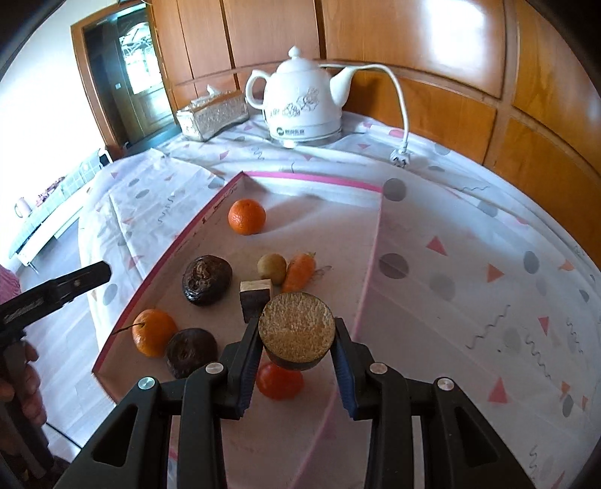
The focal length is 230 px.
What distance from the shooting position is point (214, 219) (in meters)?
0.263

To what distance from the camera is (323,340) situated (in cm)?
9.7

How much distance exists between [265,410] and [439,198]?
0.292m

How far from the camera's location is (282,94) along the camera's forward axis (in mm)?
322

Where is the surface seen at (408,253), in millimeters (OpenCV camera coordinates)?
(115, -9, 215)

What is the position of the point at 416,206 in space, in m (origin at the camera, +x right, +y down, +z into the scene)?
(0.151, -0.070, 0.254)

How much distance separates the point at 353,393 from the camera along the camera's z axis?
66mm

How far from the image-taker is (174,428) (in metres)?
0.120

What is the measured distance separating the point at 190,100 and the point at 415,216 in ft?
3.942

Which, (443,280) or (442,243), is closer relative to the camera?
(443,280)

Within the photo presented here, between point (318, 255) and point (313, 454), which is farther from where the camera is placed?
point (318, 255)

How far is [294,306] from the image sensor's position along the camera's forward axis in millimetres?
107

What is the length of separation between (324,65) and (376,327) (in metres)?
0.516

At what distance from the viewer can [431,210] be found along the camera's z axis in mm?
247

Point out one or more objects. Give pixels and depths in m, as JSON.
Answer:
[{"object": "large wrinkled dark fruit", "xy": [206, 280], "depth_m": 0.184}, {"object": "small carrot", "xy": [298, 271], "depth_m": 0.189}, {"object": "red fruit", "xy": [280, 381], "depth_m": 0.130}, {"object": "shallow pink-rimmed box", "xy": [300, 176], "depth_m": 0.271}, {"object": "smaller dark fruit", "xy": [191, 351], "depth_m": 0.146}, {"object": "small yellowish fruit", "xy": [272, 268], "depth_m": 0.188}]

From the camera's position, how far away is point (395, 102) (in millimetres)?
335

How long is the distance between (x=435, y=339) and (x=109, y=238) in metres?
0.459

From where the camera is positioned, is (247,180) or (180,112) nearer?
(247,180)
